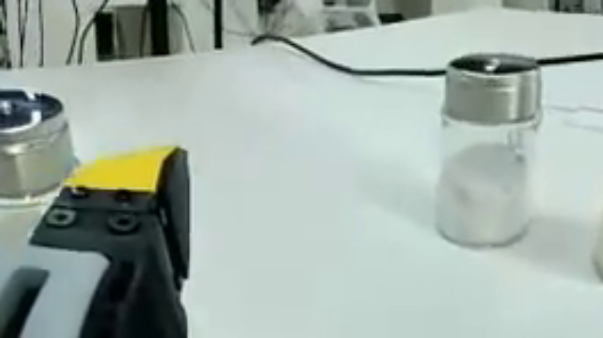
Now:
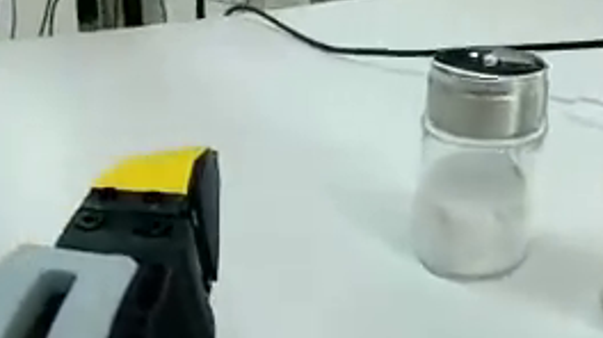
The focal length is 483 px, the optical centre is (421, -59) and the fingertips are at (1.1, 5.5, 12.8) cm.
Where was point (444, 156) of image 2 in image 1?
[461, 148]
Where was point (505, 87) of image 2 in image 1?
[506, 82]
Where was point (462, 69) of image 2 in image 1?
[470, 72]
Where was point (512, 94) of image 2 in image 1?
[512, 87]
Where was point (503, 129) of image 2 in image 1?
[506, 115]
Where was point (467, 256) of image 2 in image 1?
[481, 227]
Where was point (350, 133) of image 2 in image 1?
[375, 140]
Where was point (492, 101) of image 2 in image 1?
[495, 93]
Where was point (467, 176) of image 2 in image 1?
[478, 156]
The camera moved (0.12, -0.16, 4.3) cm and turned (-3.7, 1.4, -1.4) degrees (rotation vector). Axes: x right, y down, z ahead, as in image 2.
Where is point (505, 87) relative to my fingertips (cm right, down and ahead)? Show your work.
Match in image 1: (506, 82)
Lens distortion: small
Without the rotation = (506, 82) rotated by (3.7, -1.4, 1.4) degrees = (490, 50)
Shift in y = 50 - 87 = -37 px
Pixels from centre = 50 - (-59) = 109 px
Depth = (focal length · move down - pixels from centre · move ahead) / shift = (483 · (-0.16) - 109 · 4.3) / (-37) = (-77.28 - 468.7) / (-37) = -545.98 / (-37) = 14.8 cm
Right of the camera ≈ 2.7 cm
Down from the camera ≈ 4.7 cm
From the fingertips = (right, down, depth) - fingertips = (2.7, 4.7, 14.8) - (1.1, 5.5, 12.8) = (1.6, -0.8, 2.0) cm
Would closing now pinch that exact spot? no
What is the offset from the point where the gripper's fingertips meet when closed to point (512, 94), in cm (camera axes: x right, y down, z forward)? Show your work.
Match in image 1: (512, 87)
Lens distortion: small
Without the rotation = (512, 87) rotated by (3.7, -1.4, 1.4) degrees = (495, 55)
Shift in y = 55 - 94 = -39 px
Pixels from centre = 55 - (-59) = 114 px
Depth = (focal length · move down - pixels from centre · move ahead) / shift = (483 · (-0.16) - 114 · 4.3) / (-39) = (-77.28 - 490.2) / (-39) = -567.48 / (-39) = 14.6 cm
Right of the camera ≈ 2.9 cm
Down from the camera ≈ 4.9 cm
From the fingertips = (right, down, depth) - fingertips = (2.9, 4.9, 14.6) - (1.1, 5.5, 12.8) = (1.8, -0.6, 1.8) cm
Would closing now pinch that exact spot? no
